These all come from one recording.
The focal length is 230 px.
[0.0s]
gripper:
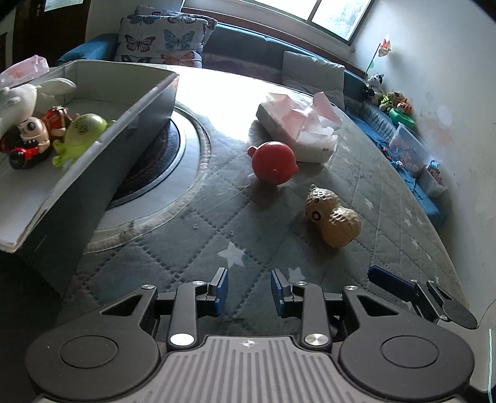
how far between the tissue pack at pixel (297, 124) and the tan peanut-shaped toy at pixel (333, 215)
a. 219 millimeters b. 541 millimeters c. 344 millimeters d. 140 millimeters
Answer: d.
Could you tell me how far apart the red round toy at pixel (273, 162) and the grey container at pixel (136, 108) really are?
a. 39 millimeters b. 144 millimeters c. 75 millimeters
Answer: b.
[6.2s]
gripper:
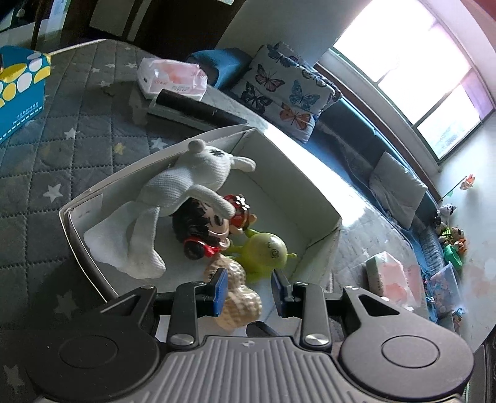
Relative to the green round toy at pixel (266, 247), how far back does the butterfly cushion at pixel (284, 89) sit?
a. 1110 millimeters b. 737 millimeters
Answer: a.
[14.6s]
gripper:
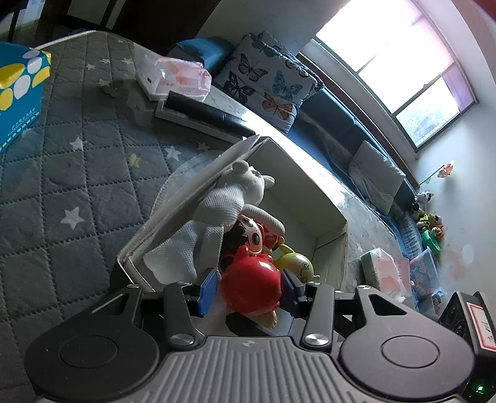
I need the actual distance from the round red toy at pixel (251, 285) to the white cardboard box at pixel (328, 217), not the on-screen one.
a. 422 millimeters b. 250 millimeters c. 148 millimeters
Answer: b.
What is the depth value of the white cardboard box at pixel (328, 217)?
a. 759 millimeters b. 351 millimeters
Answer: b.
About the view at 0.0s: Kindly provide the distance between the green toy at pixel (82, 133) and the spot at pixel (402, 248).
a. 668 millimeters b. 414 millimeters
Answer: b.
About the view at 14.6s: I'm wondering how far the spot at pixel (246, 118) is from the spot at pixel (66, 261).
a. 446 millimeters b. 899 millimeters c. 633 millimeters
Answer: a.
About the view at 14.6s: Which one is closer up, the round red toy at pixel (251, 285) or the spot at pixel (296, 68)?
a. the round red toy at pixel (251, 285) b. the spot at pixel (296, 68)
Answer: a.
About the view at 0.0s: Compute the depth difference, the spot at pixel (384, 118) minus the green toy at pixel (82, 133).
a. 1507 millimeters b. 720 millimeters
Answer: a.
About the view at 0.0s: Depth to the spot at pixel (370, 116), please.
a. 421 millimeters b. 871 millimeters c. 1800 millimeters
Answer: c.
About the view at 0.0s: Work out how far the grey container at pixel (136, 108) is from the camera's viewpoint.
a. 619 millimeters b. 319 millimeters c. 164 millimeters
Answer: c.
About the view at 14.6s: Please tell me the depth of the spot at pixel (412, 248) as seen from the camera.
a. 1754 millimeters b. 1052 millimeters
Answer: a.
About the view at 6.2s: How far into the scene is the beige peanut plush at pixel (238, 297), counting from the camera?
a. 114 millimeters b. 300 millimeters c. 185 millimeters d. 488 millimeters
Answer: c.
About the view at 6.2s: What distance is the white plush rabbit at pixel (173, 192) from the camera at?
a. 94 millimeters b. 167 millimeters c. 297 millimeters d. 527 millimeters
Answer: b.
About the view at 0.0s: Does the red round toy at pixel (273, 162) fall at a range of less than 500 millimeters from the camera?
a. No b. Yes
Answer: b.
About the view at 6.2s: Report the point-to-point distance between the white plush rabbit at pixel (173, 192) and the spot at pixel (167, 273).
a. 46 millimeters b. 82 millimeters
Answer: b.
